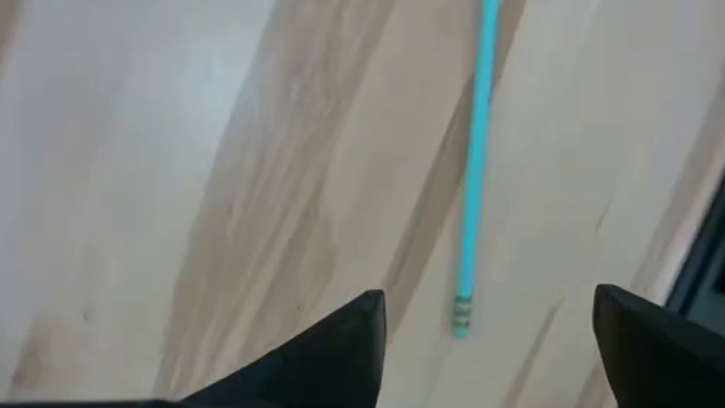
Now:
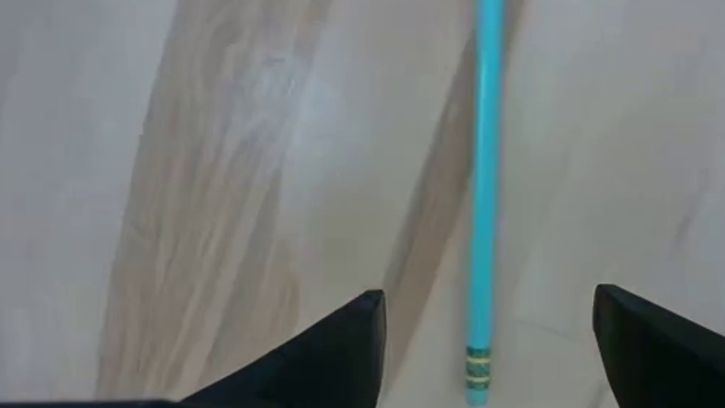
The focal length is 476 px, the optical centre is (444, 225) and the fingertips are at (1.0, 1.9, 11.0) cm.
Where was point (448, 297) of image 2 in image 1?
[444, 258]
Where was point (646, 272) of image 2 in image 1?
[577, 248]
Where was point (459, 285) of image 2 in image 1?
[452, 251]
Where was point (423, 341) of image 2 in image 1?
[424, 292]
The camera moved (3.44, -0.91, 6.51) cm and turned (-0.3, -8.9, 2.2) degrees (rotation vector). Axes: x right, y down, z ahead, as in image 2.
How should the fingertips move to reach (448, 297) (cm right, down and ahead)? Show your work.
Match in image 1: (444, 258)
Lens distortion: small
Without the rotation = (444, 258) rotated by (0.3, 8.9, -2.2) degrees = (520, 254)
Disparity in x = 520 - 448 = 72 px
Pixels from centre = 520 - 444 = 76 px
Depth = (focal length · move right - pixels from centre · move ahead) / disparity = (476 · 3.44 - 76 · 6.51) / 72 = (1637.44 - 494.76) / 72 = 1142.68 / 72 = 15.9 cm
Right of the camera = (x - centre x) · depth / focal length = (448 - 444) · 15.9 / 476 = 0.1 cm
Down from the camera = (y - centre y) · depth / focal length = (297 - 225) · 15.9 / 476 = 2.4 cm
From the fingertips = (right, down, depth) - fingertips = (0.1, 2.4, 15.9) - (1.0, 1.9, 11.0) = (-0.9, 0.5, 4.9) cm
Between the fingers? no
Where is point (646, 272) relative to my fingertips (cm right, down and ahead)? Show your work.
Match in image 1: (577, 248)
Lens distortion: small
Without the rotation = (577, 248) rotated by (0.3, 8.9, -2.2) degrees = (662, 240)
Disparity in y = 240 - 272 = -32 px
Pixels from centre = 240 - 225 = 15 px
Depth = (focal length · move down - pixels from centre · move ahead) / disparity = (476 · (-0.91) - 15 · 6.51) / (-32) = (-433.16 - 97.65) / (-32) = -530.81 / (-32) = 16.6 cm
Right of the camera = (x - centre x) · depth / focal length = (646 - 444) · 16.6 / 476 = 7.0 cm
Down from the camera = (y - centre y) · depth / focal length = (272 - 225) · 16.6 / 476 = 1.6 cm
From the fingertips = (right, down, depth) - fingertips = (7.0, 1.6, 16.6) - (1.0, 1.9, 11.0) = (6.0, -0.3, 5.6) cm
Between the fingers? no
